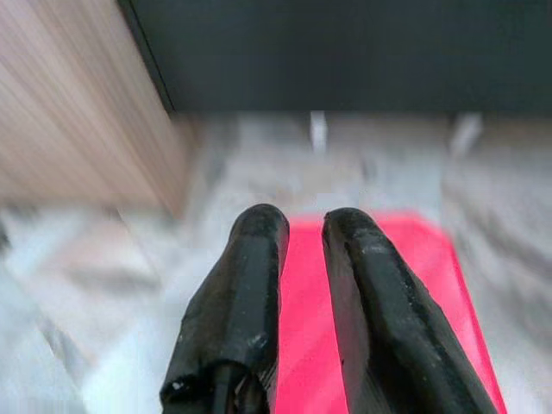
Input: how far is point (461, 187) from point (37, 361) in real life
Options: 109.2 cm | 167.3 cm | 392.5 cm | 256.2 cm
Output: 109.2 cm
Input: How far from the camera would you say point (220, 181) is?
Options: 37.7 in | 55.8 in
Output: 37.7 in
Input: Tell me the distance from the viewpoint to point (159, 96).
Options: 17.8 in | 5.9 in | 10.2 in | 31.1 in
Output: 31.1 in
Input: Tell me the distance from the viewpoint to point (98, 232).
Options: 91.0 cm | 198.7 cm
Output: 91.0 cm
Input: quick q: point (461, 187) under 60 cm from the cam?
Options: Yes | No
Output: No
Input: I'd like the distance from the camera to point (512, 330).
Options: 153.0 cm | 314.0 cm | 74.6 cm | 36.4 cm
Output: 74.6 cm
